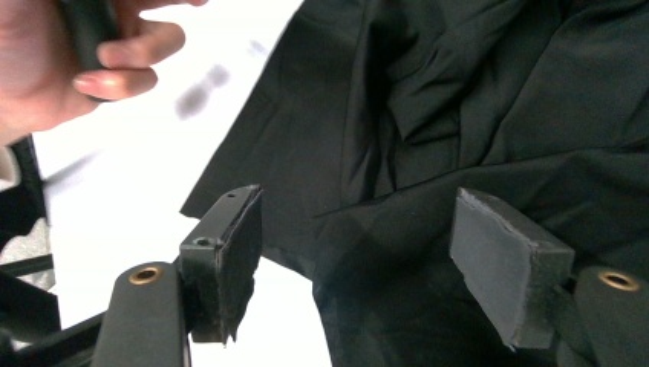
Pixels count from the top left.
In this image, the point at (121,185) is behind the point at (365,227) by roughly 10.5 cm.
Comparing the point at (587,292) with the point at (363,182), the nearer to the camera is the point at (587,292).
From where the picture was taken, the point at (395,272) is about 11.9 cm away.
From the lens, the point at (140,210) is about 21.0 cm away.
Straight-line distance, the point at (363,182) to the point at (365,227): 2.5 cm.
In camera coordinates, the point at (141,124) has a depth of 25.3 cm.
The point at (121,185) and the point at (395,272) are 20.2 cm apart.
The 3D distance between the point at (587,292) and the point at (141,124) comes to 27.7 cm.
